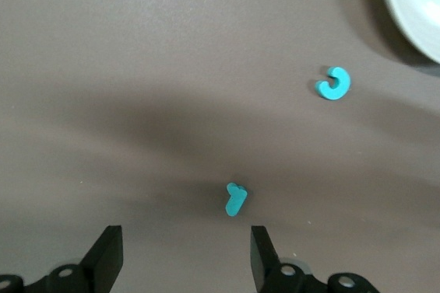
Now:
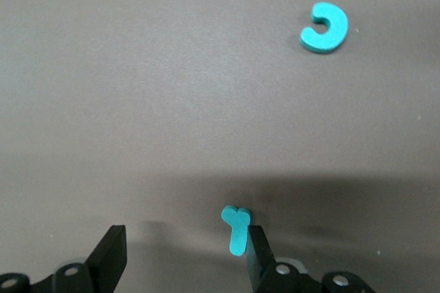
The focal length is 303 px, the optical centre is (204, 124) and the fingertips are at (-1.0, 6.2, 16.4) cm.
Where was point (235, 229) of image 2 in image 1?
[233, 198]
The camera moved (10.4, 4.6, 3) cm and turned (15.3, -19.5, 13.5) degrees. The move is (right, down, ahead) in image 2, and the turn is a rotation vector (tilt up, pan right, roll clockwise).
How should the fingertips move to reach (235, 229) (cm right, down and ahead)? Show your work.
Same point in image 1: (233, 198)
Lens distortion: small
Corrected for the turn = (233, 198) rotated by (-15.3, 19.5, -13.5) degrees = (388, 282)
Disparity in x = 388 - 235 = 153 px
Pixels from centre = 388 - 204 = 184 px
Depth = (focal length × move right - pixels from centre × move ahead) / disparity = (303 × 10.4 - 184 × 3) / 153 = (3151.2 - 552) / 153 = 2599.2 / 153 = 17.0 cm
Right of the camera = (x - centre x) × depth / focal length = (235 - 204) × 17.0 / 303 = 1.7 cm
Down from the camera = (y - centre y) × depth / focal length = (229 - 124) × 17.0 / 303 = 5.9 cm
From the fingertips = (right, down, depth) - fingertips = (1.7, 5.9, 17.0) - (-1.0, 6.2, 16.4) = (2.7, -0.3, 0.6) cm
Between the fingers? maybe
